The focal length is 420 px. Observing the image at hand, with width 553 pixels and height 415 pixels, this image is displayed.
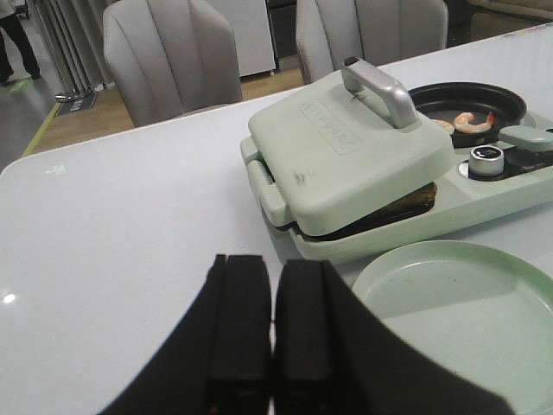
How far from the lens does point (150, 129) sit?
2.861 ft

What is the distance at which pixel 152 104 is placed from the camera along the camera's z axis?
164.8 centimetres

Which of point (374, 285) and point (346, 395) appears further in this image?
point (374, 285)

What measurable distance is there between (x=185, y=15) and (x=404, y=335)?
155.4 centimetres

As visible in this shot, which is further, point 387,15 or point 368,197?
point 387,15

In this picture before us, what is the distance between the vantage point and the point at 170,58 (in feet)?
5.489

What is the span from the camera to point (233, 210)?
578 mm

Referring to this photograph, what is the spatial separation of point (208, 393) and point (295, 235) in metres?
0.354

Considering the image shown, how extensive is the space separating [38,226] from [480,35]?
179.3 cm

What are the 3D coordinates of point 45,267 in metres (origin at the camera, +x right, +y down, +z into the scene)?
(-0.293, 0.100, 0.541)

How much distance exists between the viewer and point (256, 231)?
53.1 cm

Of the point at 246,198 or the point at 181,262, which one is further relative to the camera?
the point at 246,198

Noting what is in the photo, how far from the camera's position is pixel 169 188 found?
65.6cm

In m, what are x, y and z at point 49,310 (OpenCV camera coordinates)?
(-0.251, 0.135, 0.472)

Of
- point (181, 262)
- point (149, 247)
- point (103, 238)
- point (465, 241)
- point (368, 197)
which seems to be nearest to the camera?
point (368, 197)

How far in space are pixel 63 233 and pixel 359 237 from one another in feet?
1.396

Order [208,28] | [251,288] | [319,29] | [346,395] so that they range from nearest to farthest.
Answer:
[346,395] → [251,288] → [319,29] → [208,28]

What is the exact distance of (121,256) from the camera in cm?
53.4

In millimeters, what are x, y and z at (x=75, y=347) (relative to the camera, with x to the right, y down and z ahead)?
(-199, 157, 422)

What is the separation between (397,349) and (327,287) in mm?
27

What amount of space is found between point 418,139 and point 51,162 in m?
0.697

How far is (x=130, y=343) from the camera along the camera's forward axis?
0.415 meters

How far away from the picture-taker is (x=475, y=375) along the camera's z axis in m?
0.328
